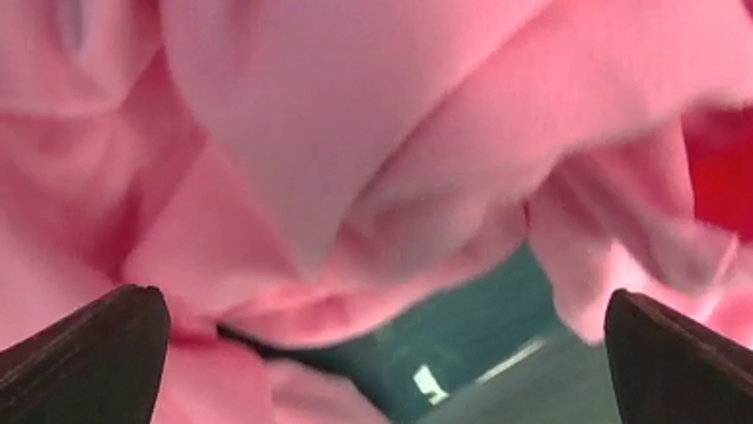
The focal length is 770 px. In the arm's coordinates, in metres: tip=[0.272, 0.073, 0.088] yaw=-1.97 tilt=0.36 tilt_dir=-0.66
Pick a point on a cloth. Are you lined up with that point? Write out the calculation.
Cloth: at (403, 10)
Where the gripper would land: (361, 140)
Gap right in the image ~ -0.001 m
Gap up in the image ~ 0.066 m
Image right, in the arm's axes = (cos(yaw), sin(yaw)) = (cos(-1.97), sin(-1.97)) = (-0.389, -0.921)
Image up, in the arm's axes = (-sin(yaw), cos(yaw)) = (0.921, -0.389)
Move = gap right * image right + gap up * image up = -0.001 * (-0.389, -0.921) + 0.066 * (0.921, -0.389) = (0.061, -0.025) m
Goal = tip + move = (0.272, 0.073) + (0.061, -0.025) = (0.333, 0.048) m
Length of the move = sqrt(0.061**2 + (-0.025)**2) = 0.066 m
Lined up (within 0.02 m)? 0.066 >= 0.02, so no
